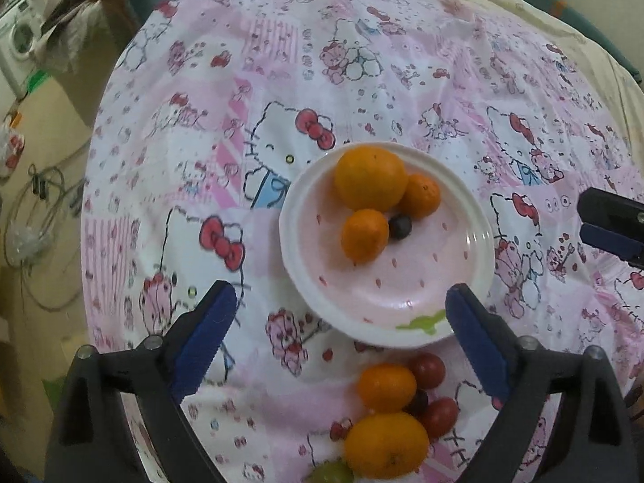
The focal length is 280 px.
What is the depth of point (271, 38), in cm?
33.1
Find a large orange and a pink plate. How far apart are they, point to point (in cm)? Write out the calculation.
Large orange: pixel (369, 175), depth ≈ 22.4 cm
Pink plate: pixel (389, 302), depth ≈ 22.2 cm
Difference in the image plane ≈ 10.8 cm
Depth difference = 22.4 − 22.2 = 0.2 cm
Straight-line distance = √(difference in the image plane² + depth difference²) = √(10.8² + 0.2²) = 10.8 cm
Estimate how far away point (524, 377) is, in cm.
5.0
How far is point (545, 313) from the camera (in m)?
0.23
